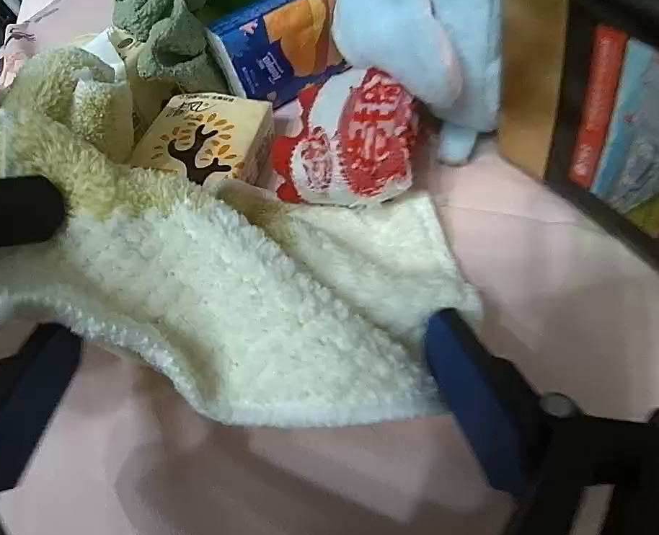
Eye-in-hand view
Less than 3.6 in from the camera: is that where the spot at pixel (564, 108) is?
=> no
Would the spot at pixel (383, 2) be farther from the viewpoint than the spot at pixel (551, 411)?
=> yes
The spot at pixel (96, 17) is how far from the camera in inches? Just the number.
=> 13.9
At what distance from the camera does the spot at pixel (311, 262) appear in inches? Just the number.
=> 5.2
Distance of the spot at pixel (388, 451) from the lens in inches? Just the number.
=> 4.8
Tell me how far into the scene the spot at pixel (431, 456) sits, measured from the camera. [inches] Just the number.
=> 4.6
What's the straight distance from the spot at pixel (564, 108) over to the spot at pixel (551, 411) in inches? Just the number.
=> 3.9
